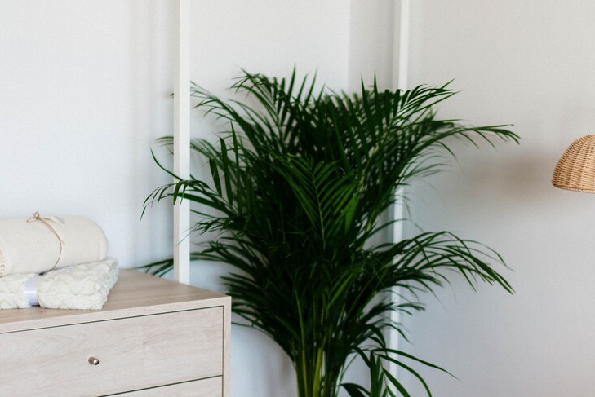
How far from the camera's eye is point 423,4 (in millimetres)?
2575

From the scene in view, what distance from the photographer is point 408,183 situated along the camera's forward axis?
2.46 meters

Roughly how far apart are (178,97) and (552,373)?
3.95ft

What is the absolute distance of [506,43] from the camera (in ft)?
7.71

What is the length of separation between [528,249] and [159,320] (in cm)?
103

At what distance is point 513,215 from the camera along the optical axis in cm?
233

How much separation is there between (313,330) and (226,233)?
0.45 metres

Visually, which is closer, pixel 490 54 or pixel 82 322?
pixel 82 322

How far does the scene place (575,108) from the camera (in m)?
2.18

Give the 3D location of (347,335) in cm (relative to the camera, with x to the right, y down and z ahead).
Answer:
(14, 38, 235)

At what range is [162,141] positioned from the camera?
241 cm

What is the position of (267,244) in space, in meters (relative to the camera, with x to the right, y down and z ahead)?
(-0.08, 0.12, 2.22)

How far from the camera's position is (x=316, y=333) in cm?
230

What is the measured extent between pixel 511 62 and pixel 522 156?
0.26 m

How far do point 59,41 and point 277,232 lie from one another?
0.75 metres

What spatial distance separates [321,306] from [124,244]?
573 mm

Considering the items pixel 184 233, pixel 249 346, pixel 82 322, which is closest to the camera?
pixel 82 322

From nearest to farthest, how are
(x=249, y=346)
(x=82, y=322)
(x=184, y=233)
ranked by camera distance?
(x=82, y=322) → (x=184, y=233) → (x=249, y=346)

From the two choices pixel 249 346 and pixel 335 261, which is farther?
pixel 249 346

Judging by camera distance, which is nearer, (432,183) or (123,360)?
(123,360)

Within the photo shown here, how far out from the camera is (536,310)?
228cm

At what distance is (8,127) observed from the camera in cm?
215

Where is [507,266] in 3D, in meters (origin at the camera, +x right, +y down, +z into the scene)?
(0.58, 0.19, 2.35)
